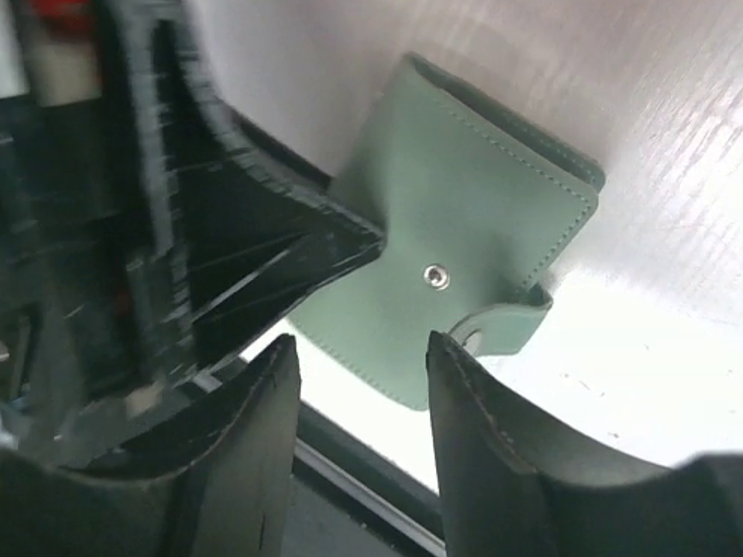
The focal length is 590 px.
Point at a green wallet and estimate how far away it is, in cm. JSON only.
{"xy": [479, 199], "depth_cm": 18.5}
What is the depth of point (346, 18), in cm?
20.0
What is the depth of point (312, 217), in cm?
16.4
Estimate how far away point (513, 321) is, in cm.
19.3
